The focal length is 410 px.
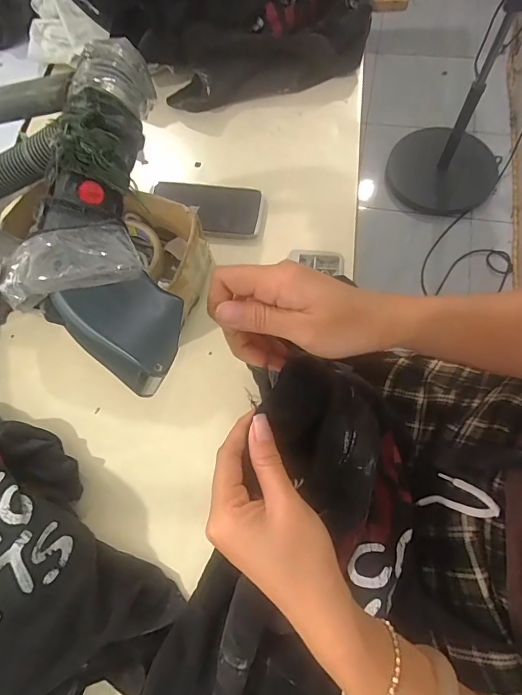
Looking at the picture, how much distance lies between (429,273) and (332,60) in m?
0.878

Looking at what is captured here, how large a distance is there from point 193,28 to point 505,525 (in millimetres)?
727

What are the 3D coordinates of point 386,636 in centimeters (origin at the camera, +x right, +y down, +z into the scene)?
(7.7, 17.6, 24.8)

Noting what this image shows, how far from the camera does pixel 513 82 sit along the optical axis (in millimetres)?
1466

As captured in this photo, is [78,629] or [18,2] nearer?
[78,629]

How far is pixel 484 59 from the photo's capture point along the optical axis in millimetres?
1059

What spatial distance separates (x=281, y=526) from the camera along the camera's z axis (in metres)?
0.240

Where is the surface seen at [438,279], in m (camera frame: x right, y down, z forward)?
(0.583, -0.222, 1.337)

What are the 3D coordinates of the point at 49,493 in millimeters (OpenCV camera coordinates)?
(-216, 150, 416)

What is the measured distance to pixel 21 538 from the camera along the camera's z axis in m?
0.344

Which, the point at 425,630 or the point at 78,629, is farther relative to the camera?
the point at 425,630

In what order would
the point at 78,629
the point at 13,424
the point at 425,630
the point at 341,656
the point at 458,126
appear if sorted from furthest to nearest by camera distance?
the point at 458,126 > the point at 13,424 > the point at 425,630 > the point at 78,629 > the point at 341,656

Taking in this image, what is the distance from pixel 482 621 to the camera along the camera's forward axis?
0.332m

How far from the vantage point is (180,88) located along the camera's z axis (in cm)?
63.6

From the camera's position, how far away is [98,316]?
0.224 m

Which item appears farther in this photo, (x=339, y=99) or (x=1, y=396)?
(x=339, y=99)

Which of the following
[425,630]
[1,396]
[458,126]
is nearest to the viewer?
[425,630]

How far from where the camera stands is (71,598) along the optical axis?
0.353 metres

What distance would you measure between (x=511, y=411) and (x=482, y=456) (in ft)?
0.187

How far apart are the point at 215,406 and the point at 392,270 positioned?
1.113 metres

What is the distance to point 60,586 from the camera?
0.351 metres

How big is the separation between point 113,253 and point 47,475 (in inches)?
11.66

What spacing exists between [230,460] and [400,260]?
51.11 inches
